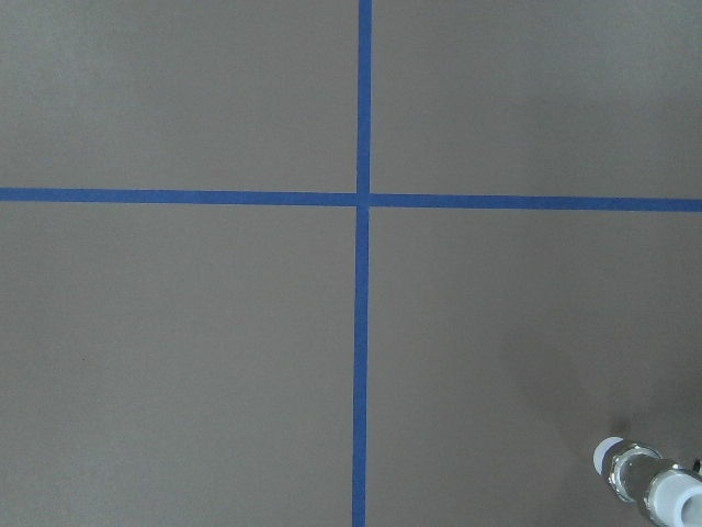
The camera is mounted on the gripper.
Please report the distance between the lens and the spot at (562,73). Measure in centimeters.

39.5 centimetres

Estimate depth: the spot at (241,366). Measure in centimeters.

38.6 centimetres

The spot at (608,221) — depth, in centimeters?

39.3 centimetres

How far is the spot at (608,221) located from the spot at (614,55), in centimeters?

13.0 centimetres

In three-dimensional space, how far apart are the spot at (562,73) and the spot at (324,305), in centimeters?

25.8 centimetres

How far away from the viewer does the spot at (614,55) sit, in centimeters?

39.6 centimetres

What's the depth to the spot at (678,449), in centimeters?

39.0 centimetres

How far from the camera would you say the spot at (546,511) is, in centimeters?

38.7 centimetres

